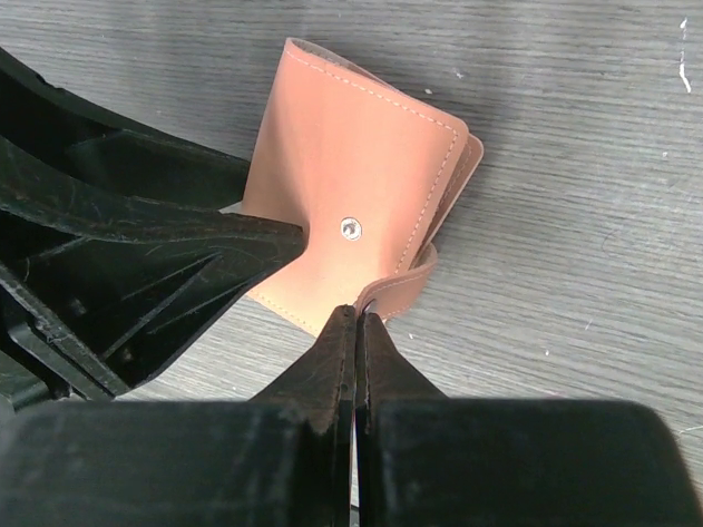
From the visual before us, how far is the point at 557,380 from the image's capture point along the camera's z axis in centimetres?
19.4

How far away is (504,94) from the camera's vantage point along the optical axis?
15.9cm

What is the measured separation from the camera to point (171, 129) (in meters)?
0.218

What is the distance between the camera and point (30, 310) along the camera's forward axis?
0.118 metres

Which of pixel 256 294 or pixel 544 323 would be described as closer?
pixel 544 323

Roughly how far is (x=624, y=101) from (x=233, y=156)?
14.1 centimetres

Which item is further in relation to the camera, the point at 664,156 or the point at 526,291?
the point at 526,291

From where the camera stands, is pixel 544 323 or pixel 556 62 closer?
pixel 556 62

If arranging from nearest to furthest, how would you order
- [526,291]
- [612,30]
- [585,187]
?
1. [612,30]
2. [585,187]
3. [526,291]

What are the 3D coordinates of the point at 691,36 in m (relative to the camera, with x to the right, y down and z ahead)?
(0.098, -0.065, 0.134)

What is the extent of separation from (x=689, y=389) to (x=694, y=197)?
7.5 centimetres

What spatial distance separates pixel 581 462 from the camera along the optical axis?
0.102 feet

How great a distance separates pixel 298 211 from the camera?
0.187m

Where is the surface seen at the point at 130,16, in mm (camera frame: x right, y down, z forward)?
(-92, -103, 202)

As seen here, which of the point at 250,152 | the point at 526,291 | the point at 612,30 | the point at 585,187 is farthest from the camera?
the point at 250,152

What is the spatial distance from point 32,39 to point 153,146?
119 millimetres

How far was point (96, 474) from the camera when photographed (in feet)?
0.103

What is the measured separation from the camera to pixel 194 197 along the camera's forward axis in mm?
192

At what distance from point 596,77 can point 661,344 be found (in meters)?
0.099

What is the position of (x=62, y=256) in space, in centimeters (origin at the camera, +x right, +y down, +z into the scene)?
(-7.4, -0.2, 12.5)

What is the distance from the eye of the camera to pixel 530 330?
0.624 ft

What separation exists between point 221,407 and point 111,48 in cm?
22.7

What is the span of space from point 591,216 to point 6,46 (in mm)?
274
